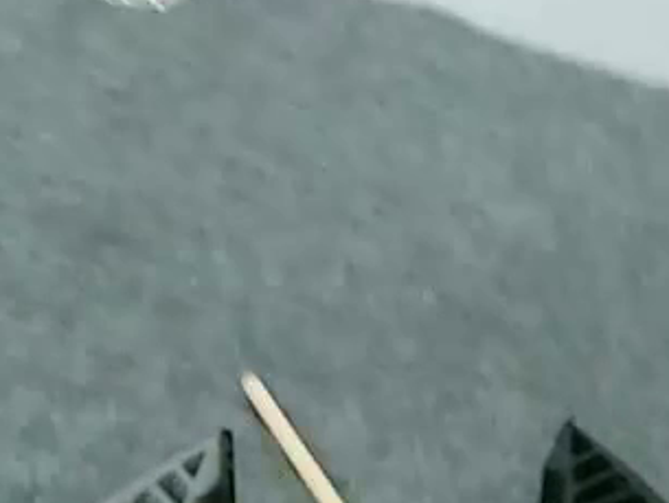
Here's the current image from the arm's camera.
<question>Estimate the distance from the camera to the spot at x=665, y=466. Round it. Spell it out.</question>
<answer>Thirty centimetres.</answer>
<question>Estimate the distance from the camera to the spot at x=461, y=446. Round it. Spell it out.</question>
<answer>Thirty centimetres.</answer>
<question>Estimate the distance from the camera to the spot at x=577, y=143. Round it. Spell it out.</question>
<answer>Forty-one centimetres.</answer>
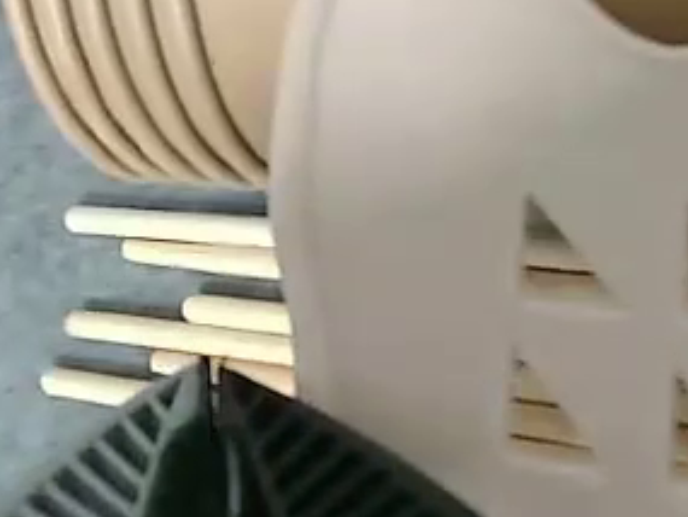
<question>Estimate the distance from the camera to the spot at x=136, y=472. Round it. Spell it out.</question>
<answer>Eleven centimetres.</answer>
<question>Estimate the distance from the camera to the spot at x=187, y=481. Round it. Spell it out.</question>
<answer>Eleven centimetres.</answer>
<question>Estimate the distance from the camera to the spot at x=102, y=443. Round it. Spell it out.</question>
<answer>Eleven centimetres.</answer>
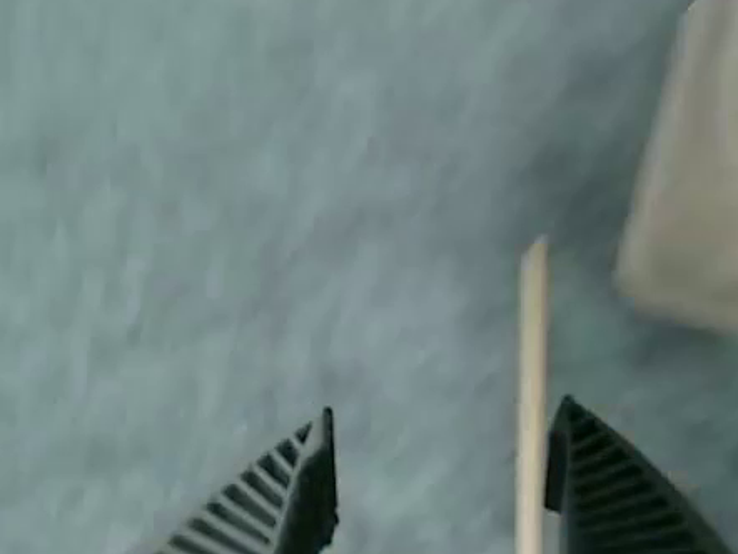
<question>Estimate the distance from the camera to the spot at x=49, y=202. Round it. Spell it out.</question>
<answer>Thirty-two centimetres.</answer>
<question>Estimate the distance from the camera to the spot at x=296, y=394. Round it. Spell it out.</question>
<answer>Twenty-nine centimetres.</answer>
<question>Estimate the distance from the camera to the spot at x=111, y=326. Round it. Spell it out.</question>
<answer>Thirty-one centimetres.</answer>
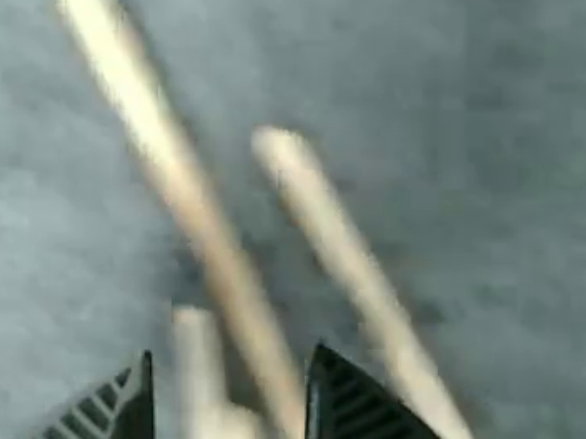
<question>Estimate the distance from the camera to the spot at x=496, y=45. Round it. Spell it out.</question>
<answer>Thirteen centimetres.</answer>
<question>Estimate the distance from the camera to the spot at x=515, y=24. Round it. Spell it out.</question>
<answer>Thirteen centimetres.</answer>
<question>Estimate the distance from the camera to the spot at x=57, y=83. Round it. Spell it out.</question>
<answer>Thirteen centimetres.</answer>
